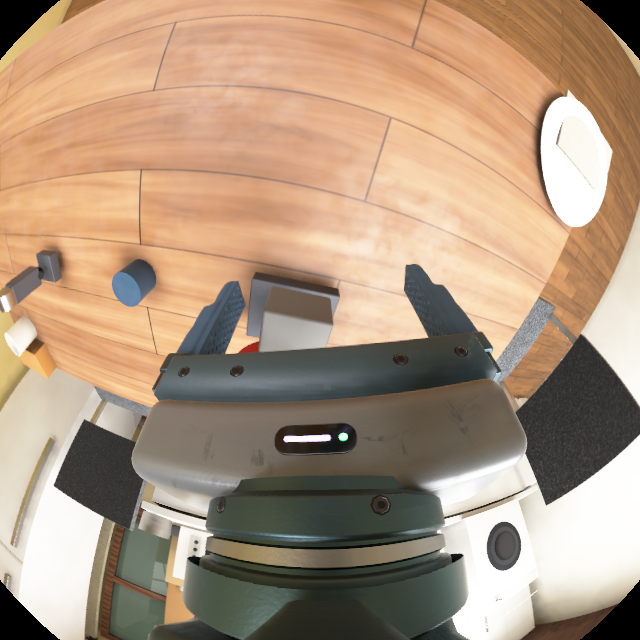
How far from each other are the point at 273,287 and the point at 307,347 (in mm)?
49

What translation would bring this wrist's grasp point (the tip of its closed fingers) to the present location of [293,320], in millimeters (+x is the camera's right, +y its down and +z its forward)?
(-18, 24, -10)

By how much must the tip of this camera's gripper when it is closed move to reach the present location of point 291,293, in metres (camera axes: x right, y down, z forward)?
(-0.021, 0.005, 0.011)

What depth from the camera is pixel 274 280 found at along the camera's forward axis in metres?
0.295

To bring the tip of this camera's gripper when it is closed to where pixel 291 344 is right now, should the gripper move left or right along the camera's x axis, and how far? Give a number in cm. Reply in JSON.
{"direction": "left", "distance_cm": 2.0}

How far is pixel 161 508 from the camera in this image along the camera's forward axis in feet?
2.786

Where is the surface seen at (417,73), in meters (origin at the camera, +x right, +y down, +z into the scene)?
(0.113, -0.285, 0.169)

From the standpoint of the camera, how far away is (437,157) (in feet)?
0.760

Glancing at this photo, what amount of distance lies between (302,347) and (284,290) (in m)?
0.043

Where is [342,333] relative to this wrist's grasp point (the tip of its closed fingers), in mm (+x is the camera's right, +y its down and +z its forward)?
(33, 44, 219)

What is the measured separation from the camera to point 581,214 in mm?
231

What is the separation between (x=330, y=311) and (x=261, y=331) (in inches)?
1.87

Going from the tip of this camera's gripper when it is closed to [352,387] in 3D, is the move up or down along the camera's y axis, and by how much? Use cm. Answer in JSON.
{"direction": "down", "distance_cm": 4.2}

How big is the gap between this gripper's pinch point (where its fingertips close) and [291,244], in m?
0.158

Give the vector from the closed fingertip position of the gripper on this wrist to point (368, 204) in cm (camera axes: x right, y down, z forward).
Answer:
(5.6, -11.4, 10.8)

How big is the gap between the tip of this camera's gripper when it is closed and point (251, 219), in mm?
174

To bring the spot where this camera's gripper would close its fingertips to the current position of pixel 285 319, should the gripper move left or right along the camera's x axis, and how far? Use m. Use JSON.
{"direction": "left", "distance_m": 0.023}

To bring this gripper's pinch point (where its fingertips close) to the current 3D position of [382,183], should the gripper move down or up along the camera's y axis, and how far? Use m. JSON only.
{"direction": "up", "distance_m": 0.136}

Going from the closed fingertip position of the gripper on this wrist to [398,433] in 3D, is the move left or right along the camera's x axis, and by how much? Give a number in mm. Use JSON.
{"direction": "right", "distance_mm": 17}

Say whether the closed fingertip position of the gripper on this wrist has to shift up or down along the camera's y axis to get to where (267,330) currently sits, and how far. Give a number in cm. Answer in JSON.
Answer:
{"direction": "down", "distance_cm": 3.0}
